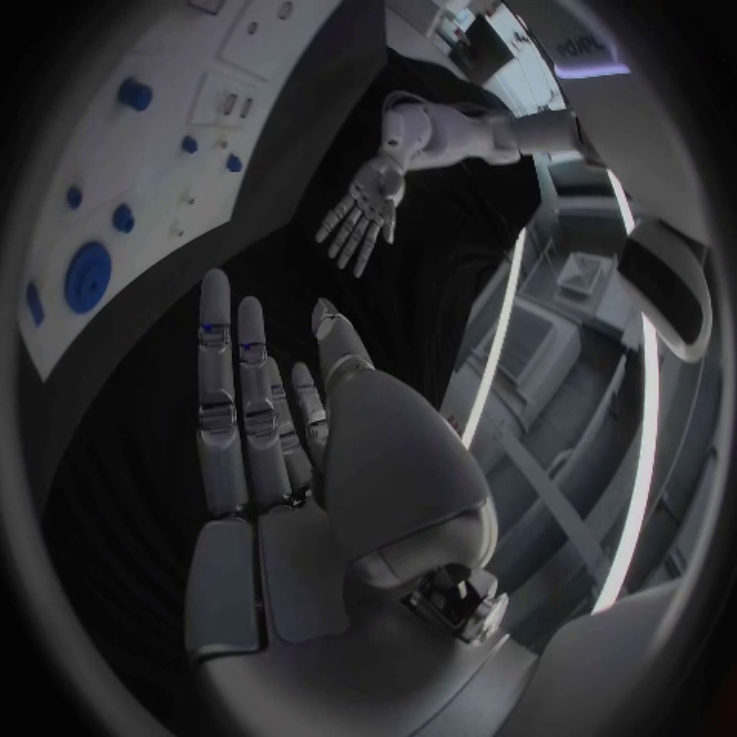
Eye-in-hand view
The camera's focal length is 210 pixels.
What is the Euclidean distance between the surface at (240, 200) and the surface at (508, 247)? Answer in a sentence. A straight line from the surface at (240, 200) to the surface at (508, 247) would be 143.1cm long.
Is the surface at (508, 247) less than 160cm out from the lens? yep
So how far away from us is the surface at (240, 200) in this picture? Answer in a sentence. The camera sees the surface at (240, 200) at a depth of 32.1cm.
